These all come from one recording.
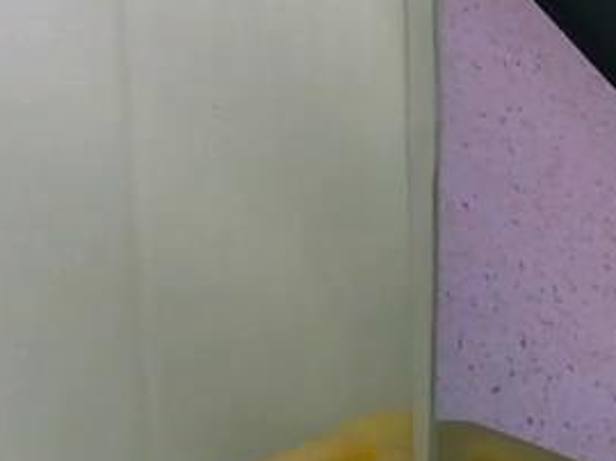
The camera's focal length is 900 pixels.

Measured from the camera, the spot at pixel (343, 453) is 8cm away.
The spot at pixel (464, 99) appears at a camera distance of 47cm.
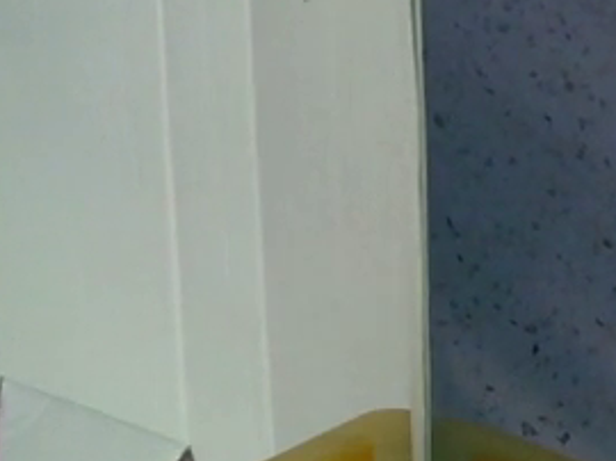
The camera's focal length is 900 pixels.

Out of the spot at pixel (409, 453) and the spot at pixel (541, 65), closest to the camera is the spot at pixel (409, 453).
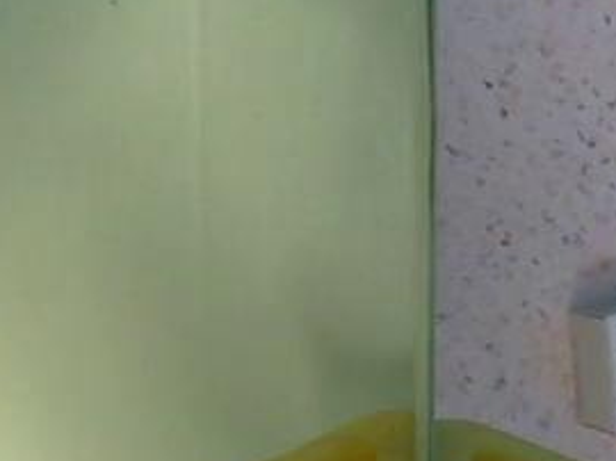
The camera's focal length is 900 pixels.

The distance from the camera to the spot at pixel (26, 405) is 19cm.
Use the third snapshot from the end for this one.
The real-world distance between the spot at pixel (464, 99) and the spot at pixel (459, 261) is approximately 10cm.
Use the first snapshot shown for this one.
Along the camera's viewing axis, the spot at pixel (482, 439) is 9cm out.
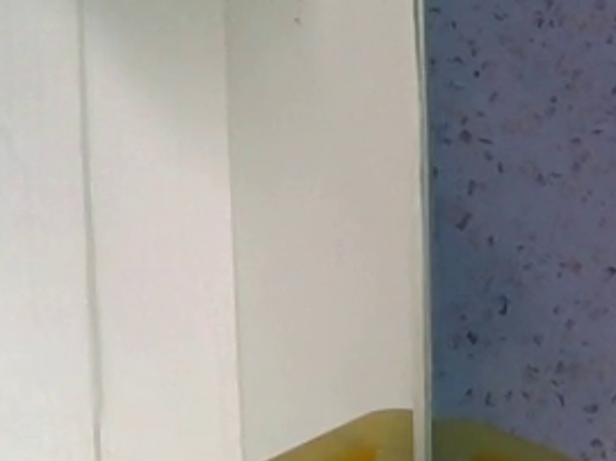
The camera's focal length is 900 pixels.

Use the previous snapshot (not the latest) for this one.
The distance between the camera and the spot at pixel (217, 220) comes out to 19cm.
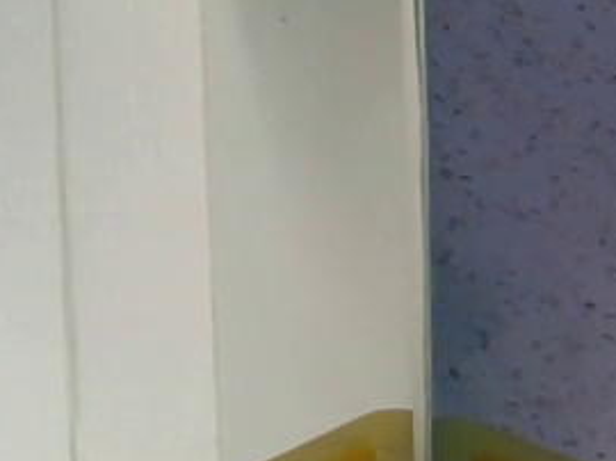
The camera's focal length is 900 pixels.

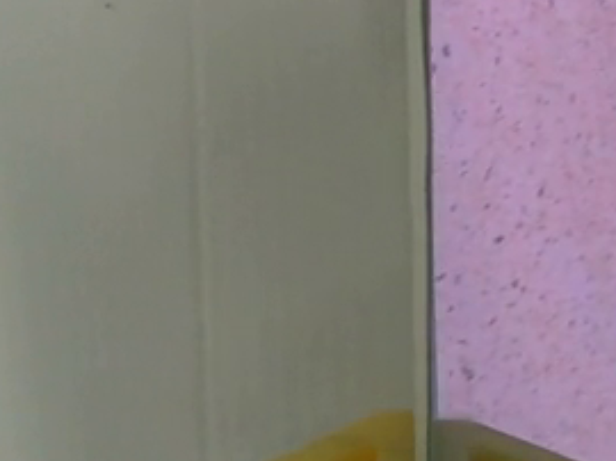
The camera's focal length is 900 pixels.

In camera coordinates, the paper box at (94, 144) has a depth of 19cm.
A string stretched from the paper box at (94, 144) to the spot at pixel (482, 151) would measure 15cm.
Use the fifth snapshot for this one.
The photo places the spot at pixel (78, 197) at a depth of 21cm.
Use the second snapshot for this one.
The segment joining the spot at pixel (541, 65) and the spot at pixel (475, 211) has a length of 5cm.
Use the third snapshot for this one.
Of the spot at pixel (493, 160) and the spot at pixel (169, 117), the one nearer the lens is the spot at pixel (169, 117).
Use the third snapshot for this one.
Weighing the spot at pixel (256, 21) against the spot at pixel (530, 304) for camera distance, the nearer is the spot at pixel (256, 21).
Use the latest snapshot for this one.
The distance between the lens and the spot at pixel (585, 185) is 35cm.
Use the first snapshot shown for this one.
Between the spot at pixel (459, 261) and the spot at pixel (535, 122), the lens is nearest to the spot at pixel (459, 261).
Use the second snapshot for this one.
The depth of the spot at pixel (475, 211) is 26cm.
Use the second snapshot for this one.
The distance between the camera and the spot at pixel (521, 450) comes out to 8cm.
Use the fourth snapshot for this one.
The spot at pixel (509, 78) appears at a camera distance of 22cm.
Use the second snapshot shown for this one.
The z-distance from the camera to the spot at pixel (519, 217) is 25cm.
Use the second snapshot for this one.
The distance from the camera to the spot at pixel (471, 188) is 26cm.
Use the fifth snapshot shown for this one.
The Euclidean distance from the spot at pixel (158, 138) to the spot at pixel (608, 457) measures 13cm.
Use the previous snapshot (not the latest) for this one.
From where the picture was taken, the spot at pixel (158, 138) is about 21cm away.
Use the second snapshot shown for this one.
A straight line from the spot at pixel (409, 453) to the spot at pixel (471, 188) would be 19cm long.
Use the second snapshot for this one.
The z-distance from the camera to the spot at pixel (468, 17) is 27cm.
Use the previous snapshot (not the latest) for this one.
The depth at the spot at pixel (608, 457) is 21cm.
